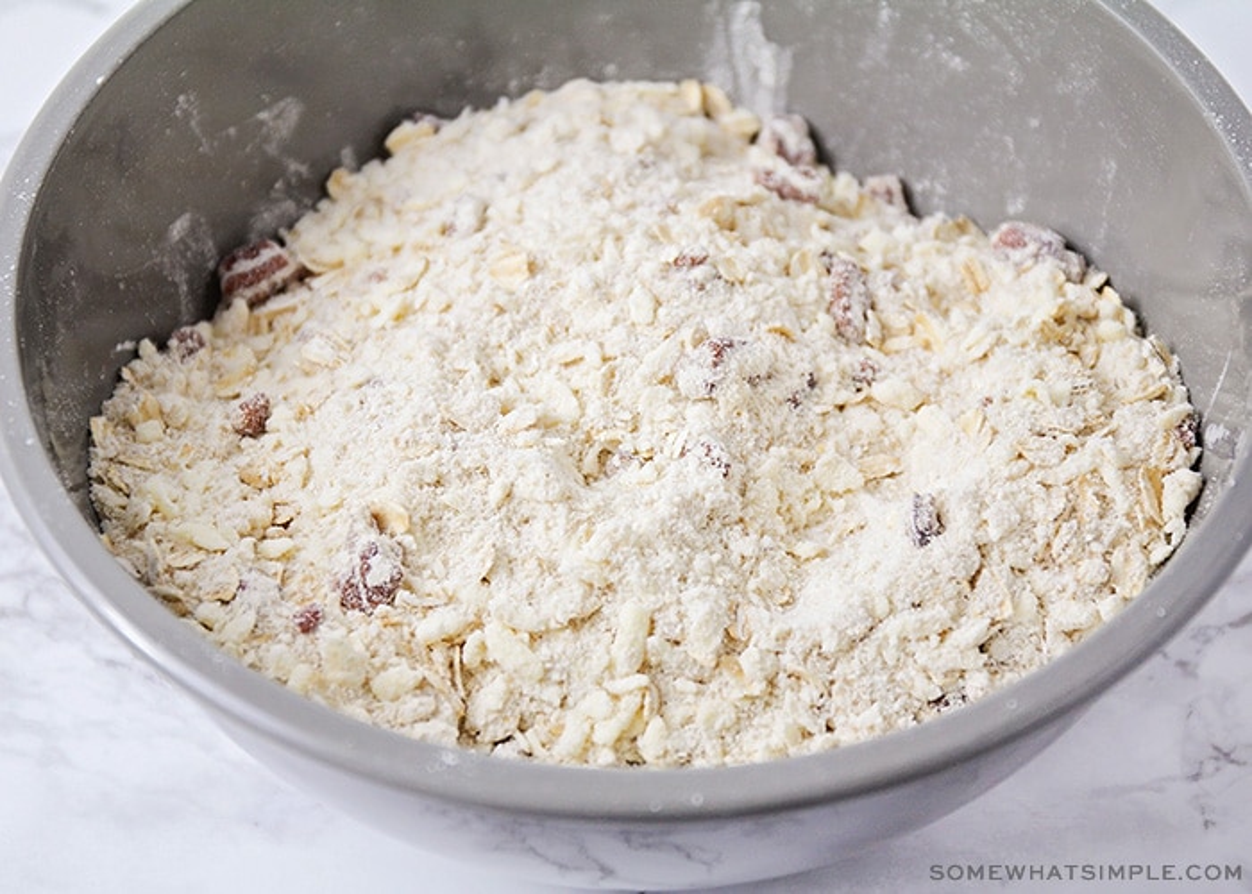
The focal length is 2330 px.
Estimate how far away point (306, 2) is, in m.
0.45
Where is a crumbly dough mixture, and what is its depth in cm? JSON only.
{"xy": [644, 440], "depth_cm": 40.2}
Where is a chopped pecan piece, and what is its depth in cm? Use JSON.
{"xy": [258, 272], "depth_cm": 44.3}
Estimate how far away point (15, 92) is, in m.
0.52
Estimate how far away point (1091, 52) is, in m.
0.43
